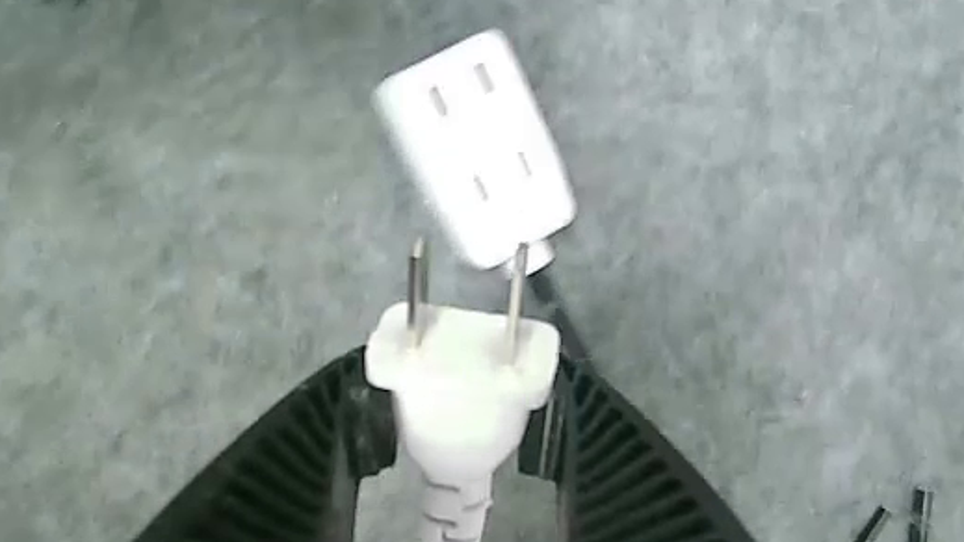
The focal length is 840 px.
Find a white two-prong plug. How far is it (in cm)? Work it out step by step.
Location: (468, 372)
Edge pixels: (366, 345), (527, 421)
Span in the image = sqrt((527 - 366)^2 + (421 - 345)^2) = 178 px
Actual span: about 2.5 cm
Distance = focal length * actual span / span in the image = 840 * 2.5 / 178 = 11.8 cm
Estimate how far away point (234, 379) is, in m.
0.20
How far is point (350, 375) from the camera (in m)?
0.12
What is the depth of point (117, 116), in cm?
18.6
